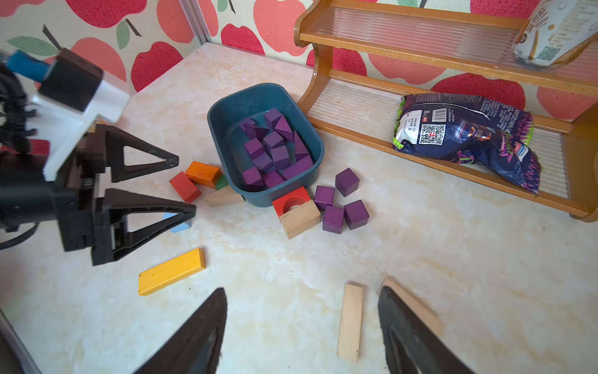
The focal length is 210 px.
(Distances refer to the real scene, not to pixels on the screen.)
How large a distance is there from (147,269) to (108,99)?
0.267 metres

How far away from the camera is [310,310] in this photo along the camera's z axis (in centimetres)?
28.3

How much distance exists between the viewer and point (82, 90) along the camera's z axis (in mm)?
153

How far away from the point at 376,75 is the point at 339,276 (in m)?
0.465

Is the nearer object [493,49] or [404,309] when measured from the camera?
[404,309]

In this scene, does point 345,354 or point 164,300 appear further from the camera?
point 164,300

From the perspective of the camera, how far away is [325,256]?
31.8cm

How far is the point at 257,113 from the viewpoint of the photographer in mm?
482

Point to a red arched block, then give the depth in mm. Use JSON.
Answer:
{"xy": [292, 202], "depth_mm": 351}

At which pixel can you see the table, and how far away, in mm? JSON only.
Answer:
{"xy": [420, 259], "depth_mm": 305}

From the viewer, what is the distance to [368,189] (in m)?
0.371

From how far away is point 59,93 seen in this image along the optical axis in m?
0.149

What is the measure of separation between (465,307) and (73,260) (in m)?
0.594

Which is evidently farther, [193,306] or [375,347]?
[193,306]

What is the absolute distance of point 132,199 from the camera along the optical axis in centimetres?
18.3

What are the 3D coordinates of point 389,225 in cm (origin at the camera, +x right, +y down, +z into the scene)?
(14.4, 6.7, 33.5)

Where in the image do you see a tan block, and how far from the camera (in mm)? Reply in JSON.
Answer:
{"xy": [301, 220], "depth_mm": 319}

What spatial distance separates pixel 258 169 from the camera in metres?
0.393

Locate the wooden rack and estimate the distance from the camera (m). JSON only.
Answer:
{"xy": [320, 65], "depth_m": 0.457}

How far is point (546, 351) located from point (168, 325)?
18.47 inches

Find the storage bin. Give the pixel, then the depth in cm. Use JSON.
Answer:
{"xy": [259, 198], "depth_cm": 31.8}

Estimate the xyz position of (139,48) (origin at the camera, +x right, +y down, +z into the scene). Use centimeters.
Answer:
(-44.9, -34.3, 58.2)
